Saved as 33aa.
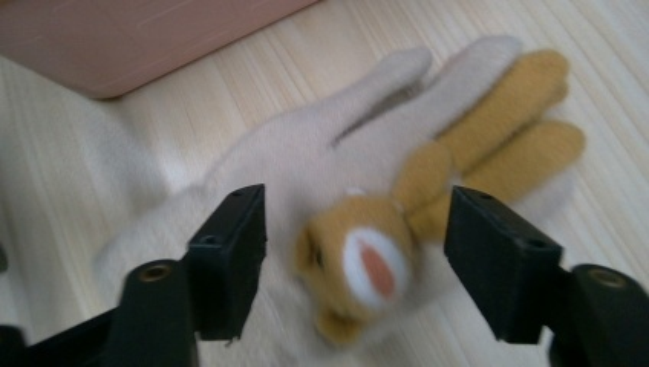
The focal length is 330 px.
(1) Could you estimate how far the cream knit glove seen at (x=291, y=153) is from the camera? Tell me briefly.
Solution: Depth: 13.6 centimeters.
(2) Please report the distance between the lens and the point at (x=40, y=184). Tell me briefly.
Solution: The depth is 17.0 centimeters.
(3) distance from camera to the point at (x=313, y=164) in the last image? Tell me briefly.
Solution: Close to 13.6 centimeters.
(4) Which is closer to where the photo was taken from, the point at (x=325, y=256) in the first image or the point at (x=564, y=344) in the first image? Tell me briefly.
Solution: The point at (x=564, y=344) in the first image, it seems.
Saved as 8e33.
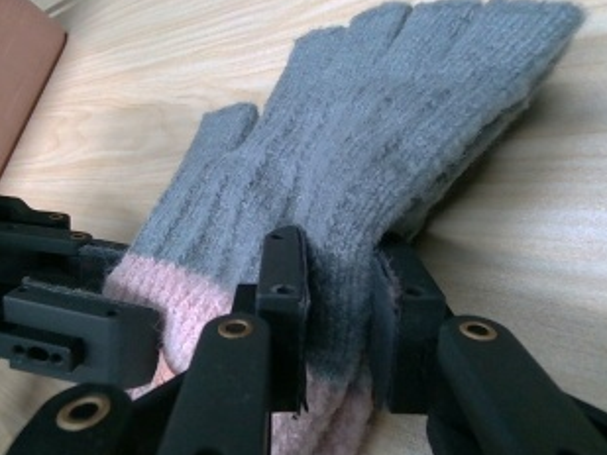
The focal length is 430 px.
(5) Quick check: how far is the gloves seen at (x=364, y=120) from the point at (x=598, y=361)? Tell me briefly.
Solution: ~7.0 centimeters
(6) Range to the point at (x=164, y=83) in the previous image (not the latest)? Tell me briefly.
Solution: 17.8 centimeters, roughly.
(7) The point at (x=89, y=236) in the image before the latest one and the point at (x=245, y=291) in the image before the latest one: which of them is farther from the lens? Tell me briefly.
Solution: The point at (x=89, y=236) in the image before the latest one is further away.
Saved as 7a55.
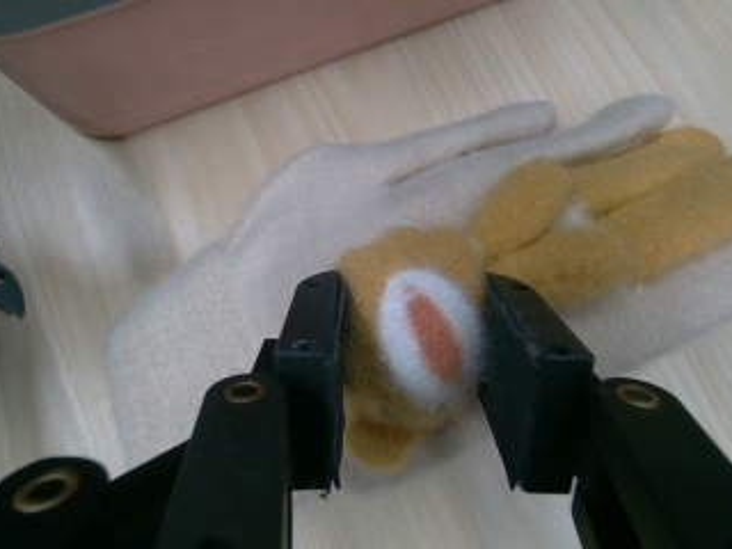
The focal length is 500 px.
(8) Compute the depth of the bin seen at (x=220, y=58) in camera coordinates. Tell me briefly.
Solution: The camera is 18.9 centimeters from the bin seen at (x=220, y=58).
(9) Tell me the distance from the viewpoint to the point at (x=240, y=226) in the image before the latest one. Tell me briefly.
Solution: Estimated at 10.8 centimeters.
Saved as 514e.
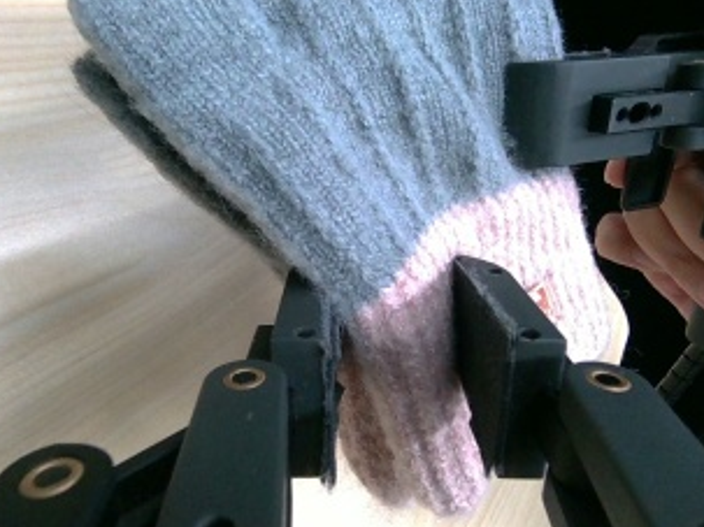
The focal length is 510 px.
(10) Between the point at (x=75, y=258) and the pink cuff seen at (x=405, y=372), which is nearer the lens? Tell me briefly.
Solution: Pretty sure it's the pink cuff seen at (x=405, y=372).
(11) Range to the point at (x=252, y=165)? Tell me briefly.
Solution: The camera is 7.8 centimeters from the point at (x=252, y=165).
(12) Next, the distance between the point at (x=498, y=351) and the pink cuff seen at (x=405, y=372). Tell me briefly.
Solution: About 2.1 centimeters, straight-line.
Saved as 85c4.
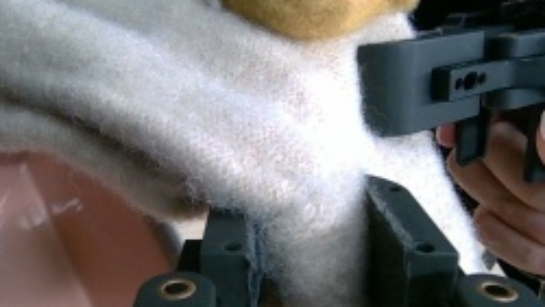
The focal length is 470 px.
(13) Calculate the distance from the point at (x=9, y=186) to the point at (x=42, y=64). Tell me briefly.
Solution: Somewhere around 18.8 centimeters.
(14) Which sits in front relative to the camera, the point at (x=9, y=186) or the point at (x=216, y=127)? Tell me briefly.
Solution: That would be the point at (x=216, y=127).
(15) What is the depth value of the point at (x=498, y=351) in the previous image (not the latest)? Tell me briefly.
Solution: Looks like 7.4 centimeters.
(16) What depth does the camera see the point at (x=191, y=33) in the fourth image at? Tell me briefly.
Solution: I'd say 7.3 centimeters.
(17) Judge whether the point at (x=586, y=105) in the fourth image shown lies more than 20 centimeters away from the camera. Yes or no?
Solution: No.
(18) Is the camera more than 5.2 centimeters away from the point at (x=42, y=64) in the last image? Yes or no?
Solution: Yes.
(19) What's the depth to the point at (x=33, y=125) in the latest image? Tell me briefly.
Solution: Maybe 10.2 centimeters.
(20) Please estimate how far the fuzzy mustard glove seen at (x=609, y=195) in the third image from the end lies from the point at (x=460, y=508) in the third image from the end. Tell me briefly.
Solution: Approximately 12.3 centimeters.
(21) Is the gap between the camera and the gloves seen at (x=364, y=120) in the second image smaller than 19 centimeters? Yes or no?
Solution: Yes.
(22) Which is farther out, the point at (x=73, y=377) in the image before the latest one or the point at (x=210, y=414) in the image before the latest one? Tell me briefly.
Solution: It would be the point at (x=73, y=377) in the image before the latest one.
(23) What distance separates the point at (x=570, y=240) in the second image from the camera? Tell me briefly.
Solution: It's 9.8 centimeters away.
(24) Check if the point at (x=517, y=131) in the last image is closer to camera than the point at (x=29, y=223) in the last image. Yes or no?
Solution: Yes.
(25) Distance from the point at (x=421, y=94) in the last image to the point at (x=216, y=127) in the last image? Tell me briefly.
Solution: Around 6.7 centimeters, point to point.
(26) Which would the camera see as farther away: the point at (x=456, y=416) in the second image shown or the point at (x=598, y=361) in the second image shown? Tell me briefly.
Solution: The point at (x=598, y=361) in the second image shown, by depth.
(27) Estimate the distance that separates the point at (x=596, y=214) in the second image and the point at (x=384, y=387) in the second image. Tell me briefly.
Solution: 6.3 centimeters or so.
